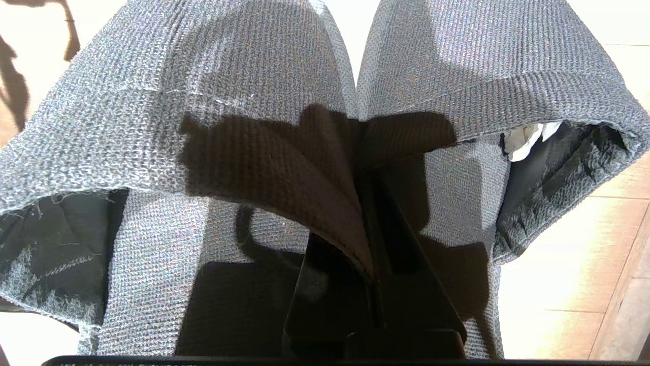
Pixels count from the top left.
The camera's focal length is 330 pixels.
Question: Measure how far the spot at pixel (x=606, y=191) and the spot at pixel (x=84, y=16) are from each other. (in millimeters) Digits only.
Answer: 680

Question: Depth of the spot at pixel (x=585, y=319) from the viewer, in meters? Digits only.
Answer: 0.47

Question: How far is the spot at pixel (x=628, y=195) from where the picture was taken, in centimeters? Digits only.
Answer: 41

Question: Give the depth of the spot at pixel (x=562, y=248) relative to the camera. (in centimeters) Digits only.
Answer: 44

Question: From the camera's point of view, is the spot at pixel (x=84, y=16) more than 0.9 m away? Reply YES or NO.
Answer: NO

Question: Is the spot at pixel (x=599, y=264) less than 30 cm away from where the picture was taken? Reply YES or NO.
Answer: NO

